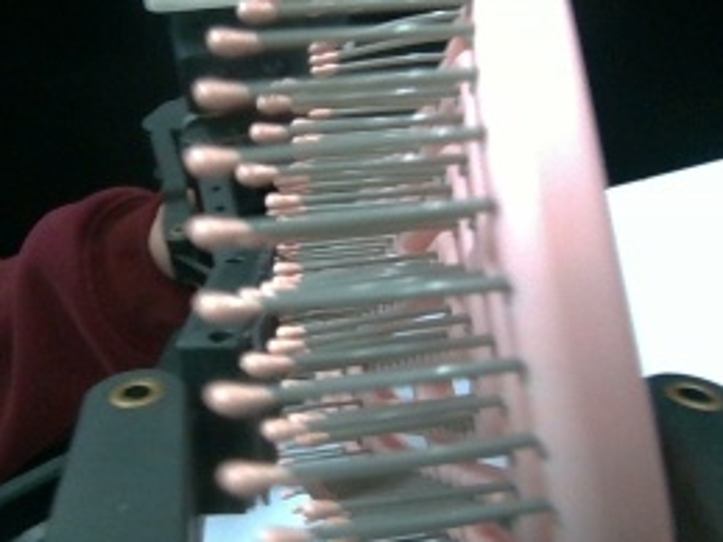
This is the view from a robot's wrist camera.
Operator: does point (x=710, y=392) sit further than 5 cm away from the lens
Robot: Yes.
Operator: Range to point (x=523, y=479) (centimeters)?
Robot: About 6.7 cm from the camera.
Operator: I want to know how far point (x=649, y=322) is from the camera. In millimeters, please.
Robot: The camera is 393 mm from point (x=649, y=322).
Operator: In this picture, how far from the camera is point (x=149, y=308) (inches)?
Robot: 11.6 in, roughly.
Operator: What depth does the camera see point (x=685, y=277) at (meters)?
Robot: That's 0.423 m.
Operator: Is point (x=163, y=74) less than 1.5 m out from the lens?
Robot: Yes.
